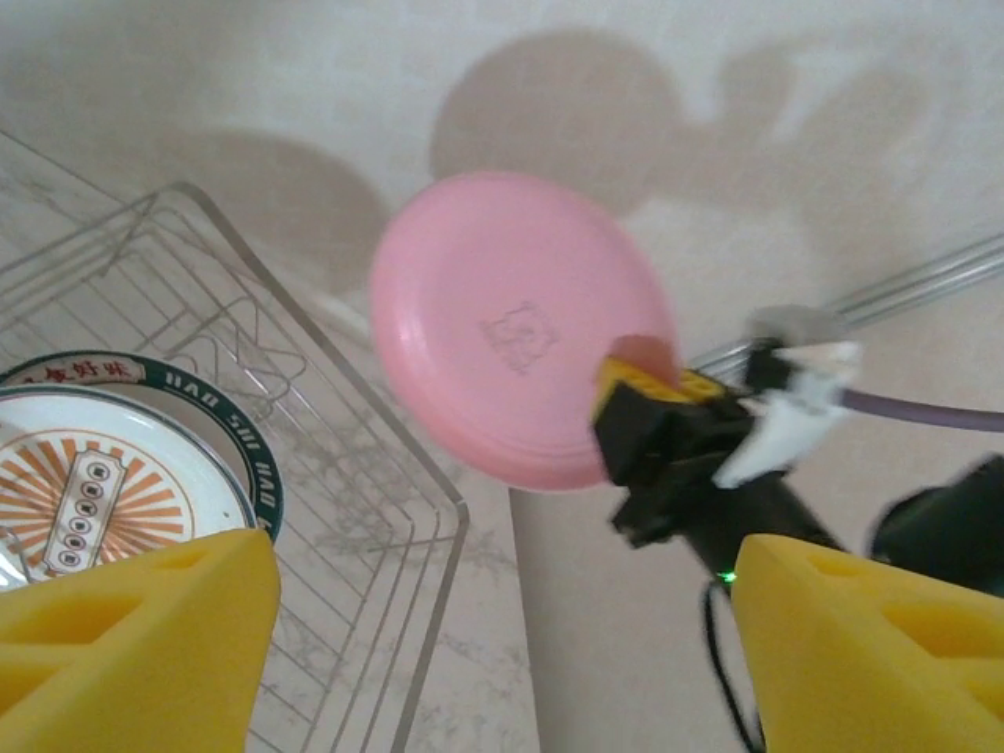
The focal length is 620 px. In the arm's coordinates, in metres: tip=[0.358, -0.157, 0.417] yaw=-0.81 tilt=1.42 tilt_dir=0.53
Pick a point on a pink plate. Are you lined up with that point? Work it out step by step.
Pink plate: pixel (518, 322)
Spot straight below the gripper: left of the image
Offset right in the image ≈ 0.129 m
Offset up in the image ≈ 0.237 m
Image right, in the arm's axes = (cos(yaw), sin(yaw)) = (cos(-0.81), sin(-0.81)) = (0.689, -0.724)
Image up, in the arm's axes = (-sin(yaw), cos(yaw)) = (0.724, 0.689)
Move = offset right × image right + offset up × image up = 0.129 × (0.689, -0.724) + 0.237 × (0.724, 0.689) = (0.260, 0.070) m
New position = tip + move = (0.358, -0.157) + (0.260, 0.070) = (0.618, -0.087) m
Length of the move = √(0.260² + 0.070²) = 0.269 m
Lined up (within 0.02 m)? 0.269 ≥ 0.02, so no
